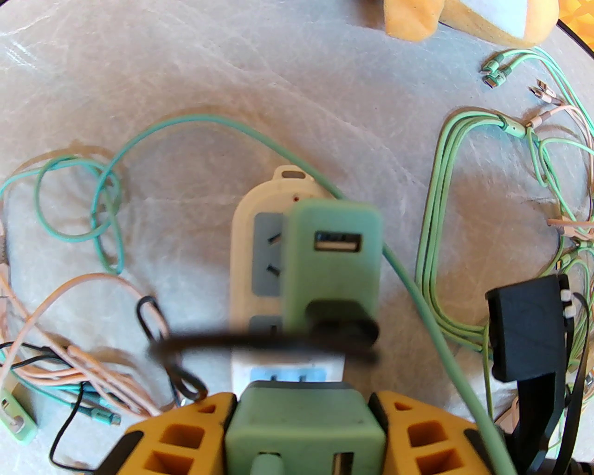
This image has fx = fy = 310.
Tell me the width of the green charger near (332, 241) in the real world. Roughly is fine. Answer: 3 centimeters
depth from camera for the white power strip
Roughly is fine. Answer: 13 centimeters
